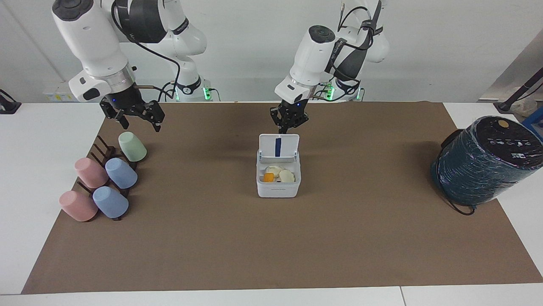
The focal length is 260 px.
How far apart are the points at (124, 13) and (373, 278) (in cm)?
94.8
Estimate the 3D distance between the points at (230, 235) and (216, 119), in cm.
53.5
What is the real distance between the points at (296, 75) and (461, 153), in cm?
62.4
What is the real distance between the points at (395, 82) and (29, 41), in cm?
245.7
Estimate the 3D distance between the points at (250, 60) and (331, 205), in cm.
123.0
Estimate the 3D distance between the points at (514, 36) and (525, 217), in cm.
144.2
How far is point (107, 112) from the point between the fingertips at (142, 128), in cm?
9.3
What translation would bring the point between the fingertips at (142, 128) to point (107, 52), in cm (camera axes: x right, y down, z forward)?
4.4, -12.6, -22.6
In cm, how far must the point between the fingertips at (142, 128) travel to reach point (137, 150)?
28.6
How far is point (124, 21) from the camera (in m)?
0.54
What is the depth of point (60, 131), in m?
1.11
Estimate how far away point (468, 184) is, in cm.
87.6
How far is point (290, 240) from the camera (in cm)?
86.5
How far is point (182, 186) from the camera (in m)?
0.97
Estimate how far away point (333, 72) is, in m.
0.73
